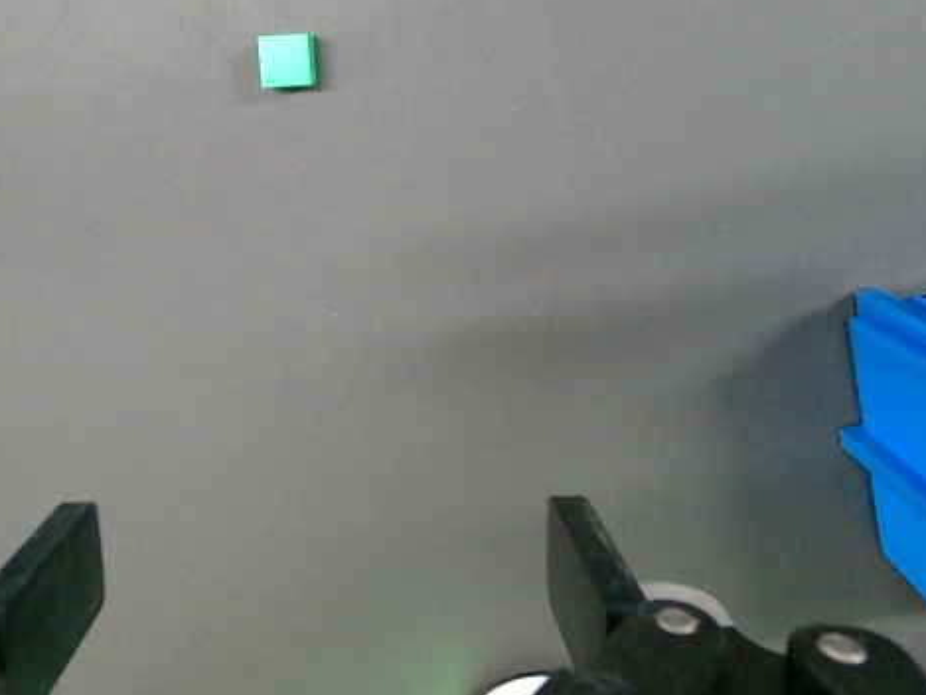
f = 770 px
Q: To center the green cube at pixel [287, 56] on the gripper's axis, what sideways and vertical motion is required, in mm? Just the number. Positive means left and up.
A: (54, 175)
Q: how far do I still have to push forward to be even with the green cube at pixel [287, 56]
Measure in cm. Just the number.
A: 40.2
